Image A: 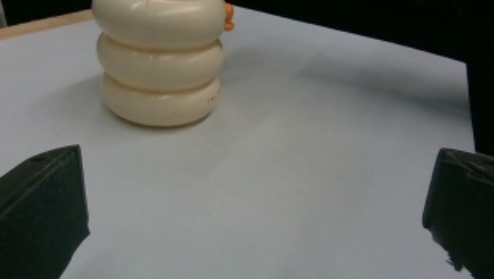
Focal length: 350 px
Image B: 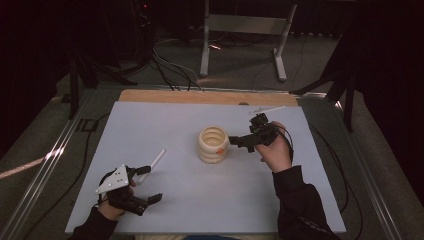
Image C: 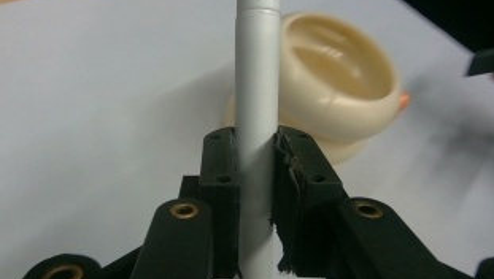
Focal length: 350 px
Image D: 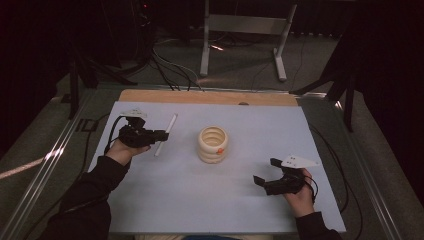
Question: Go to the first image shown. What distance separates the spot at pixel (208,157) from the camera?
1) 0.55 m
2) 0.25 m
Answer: 2)

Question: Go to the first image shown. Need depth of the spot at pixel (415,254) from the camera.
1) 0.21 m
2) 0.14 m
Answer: 1)

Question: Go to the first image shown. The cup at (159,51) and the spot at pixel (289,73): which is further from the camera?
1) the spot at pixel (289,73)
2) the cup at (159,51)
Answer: 1)

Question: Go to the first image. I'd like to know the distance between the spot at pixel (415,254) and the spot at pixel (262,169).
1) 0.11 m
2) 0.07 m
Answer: 1)

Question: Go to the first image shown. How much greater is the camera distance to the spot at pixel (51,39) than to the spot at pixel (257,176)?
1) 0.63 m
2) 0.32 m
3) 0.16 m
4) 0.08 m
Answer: 3)

